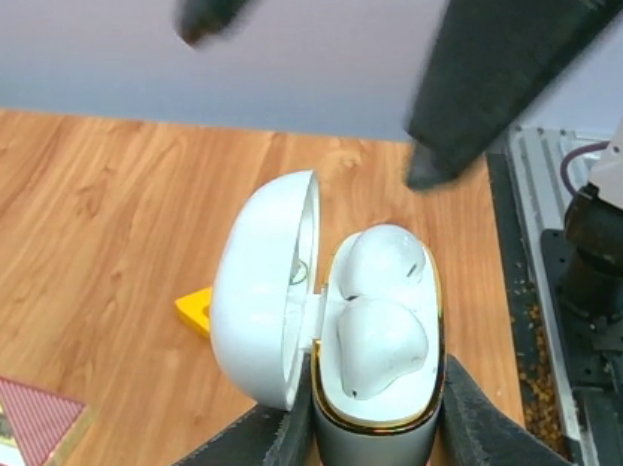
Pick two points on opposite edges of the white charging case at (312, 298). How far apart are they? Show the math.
Real size: about 4.6 cm
Edge pixels: (235, 223), (436, 419)
Size in the image = sqrt((436 - 235)^2 + (419 - 223)^2) = 281 px
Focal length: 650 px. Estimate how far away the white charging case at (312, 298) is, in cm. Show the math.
Distance = focal length * real size / size in the image = 650 * 4.6 / 281 = 10.6 cm
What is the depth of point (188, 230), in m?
0.653
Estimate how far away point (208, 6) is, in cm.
8.1
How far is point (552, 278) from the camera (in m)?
0.644
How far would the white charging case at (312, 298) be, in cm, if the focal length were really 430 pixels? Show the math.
Distance = focal length * real size / size in the image = 430 * 4.6 / 281 = 7.0 cm
